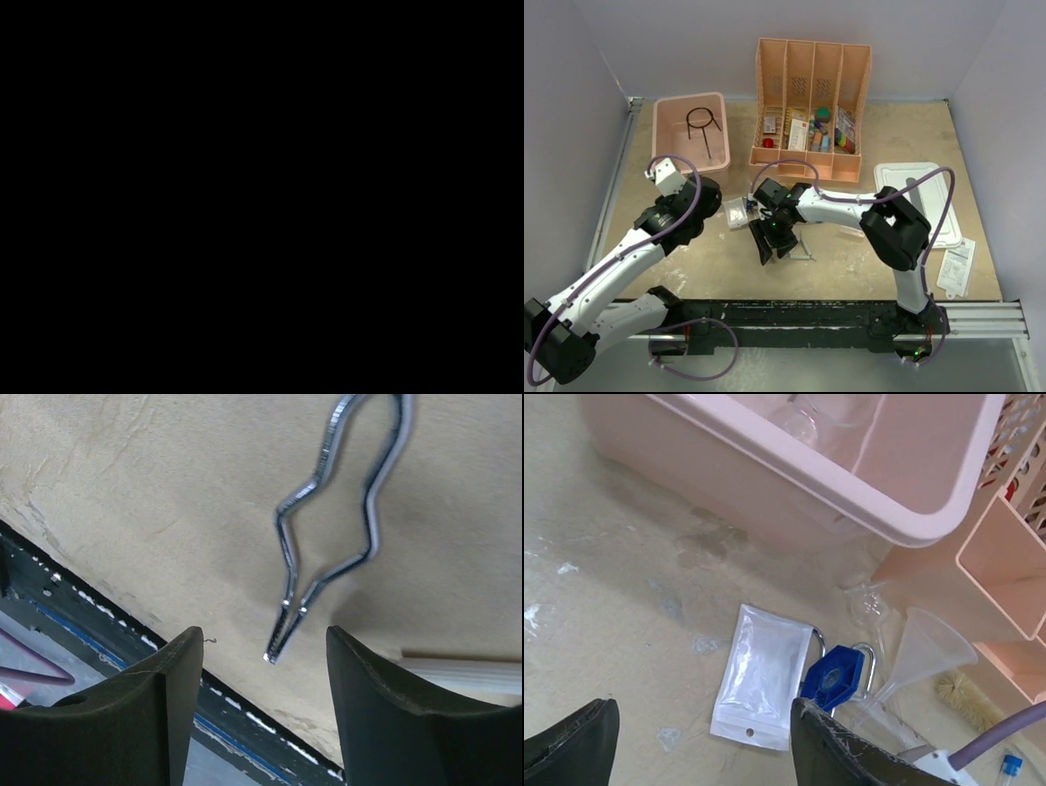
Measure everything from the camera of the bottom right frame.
1. How far to the side of the end effector does the brush located at (965, 697) lie?
Right 22.3 centimetres.
2. In this wrist-cam shot, is the blue-capped tube located at (1009, 767) right of the fingers?
Yes.
3. how far in front of the tool tip is the brush located at (965, 697), along the approach
Approximately 13.3 centimetres.
